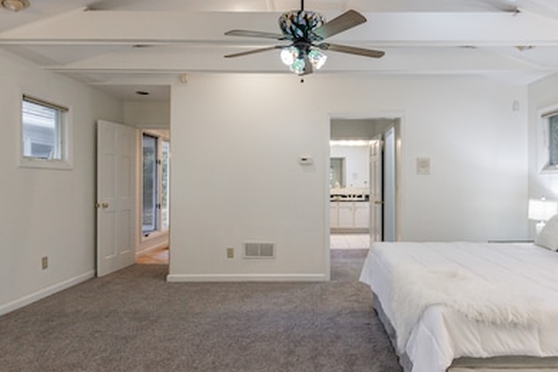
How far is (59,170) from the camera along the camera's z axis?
450cm

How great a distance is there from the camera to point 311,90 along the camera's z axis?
179 inches

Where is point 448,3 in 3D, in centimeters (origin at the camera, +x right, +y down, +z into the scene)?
(158, -169, 317)

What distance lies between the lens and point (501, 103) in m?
4.32

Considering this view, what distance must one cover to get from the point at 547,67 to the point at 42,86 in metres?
5.52

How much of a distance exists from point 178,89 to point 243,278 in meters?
2.52

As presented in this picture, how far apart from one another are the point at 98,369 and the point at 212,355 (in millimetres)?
726

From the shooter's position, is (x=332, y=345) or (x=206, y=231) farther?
(x=206, y=231)

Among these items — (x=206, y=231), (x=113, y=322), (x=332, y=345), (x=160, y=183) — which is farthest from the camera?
(x=160, y=183)

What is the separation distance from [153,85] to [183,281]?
8.26ft

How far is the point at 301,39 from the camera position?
102 inches

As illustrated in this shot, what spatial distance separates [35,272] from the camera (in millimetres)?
4117

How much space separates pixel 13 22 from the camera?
328 centimetres

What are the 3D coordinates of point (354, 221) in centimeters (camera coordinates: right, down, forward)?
(187, 85, 864)

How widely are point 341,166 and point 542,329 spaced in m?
8.02

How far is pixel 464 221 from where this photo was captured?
14.4 feet

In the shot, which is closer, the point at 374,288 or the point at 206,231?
the point at 374,288

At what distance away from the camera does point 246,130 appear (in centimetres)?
467

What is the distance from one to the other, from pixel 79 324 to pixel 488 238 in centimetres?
455

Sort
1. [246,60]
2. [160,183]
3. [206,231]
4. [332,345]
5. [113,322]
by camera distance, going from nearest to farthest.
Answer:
[332,345] < [113,322] < [246,60] < [206,231] < [160,183]

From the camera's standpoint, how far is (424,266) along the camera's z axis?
235 cm

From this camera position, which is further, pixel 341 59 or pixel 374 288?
pixel 341 59

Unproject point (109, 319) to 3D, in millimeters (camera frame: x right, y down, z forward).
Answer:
(-1498, 1204, 3454)
